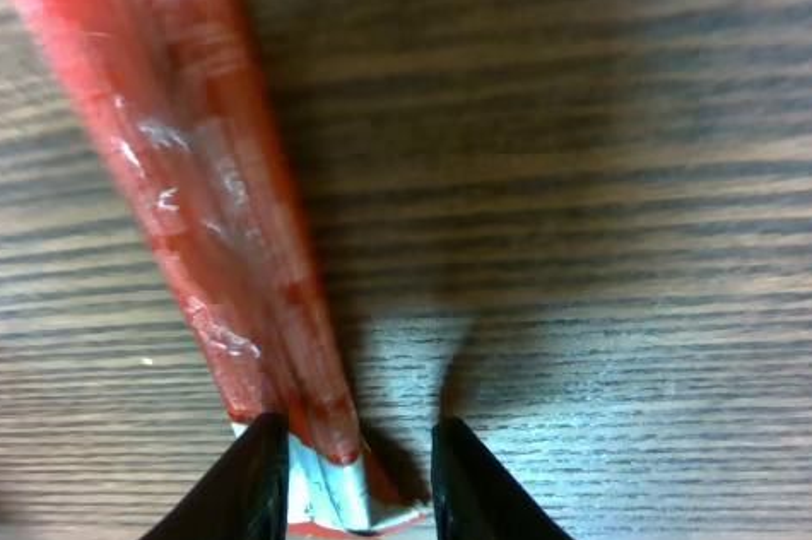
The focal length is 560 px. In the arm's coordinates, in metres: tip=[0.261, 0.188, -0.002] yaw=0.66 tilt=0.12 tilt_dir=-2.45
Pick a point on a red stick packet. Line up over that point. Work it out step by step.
Red stick packet: pixel (125, 0)
Going straight down, the gripper lands at: (367, 430)
Offset right in the picture ≈ -0.032 m
Offset up in the picture ≈ 0.069 m
Picture right, in the arm's axes = (cos(yaw), sin(yaw)) = (cos(0.66), sin(0.66)) = (0.790, 0.613)
Picture up, in the arm's axes = (-sin(yaw), cos(yaw)) = (-0.613, 0.790)
Move = offset right × picture right + offset up × picture up = -0.032 × (0.790, 0.613) + 0.069 × (-0.613, 0.790) = (-0.068, 0.035) m
Goal = tip + move = (0.261, 0.188) + (-0.068, 0.035) = (0.193, 0.223) m
Length of the move = √((-0.068)² + 0.035²) = 0.076 m
Already lined up (within 0.02 m)? 0.076 ≥ 0.02, so no
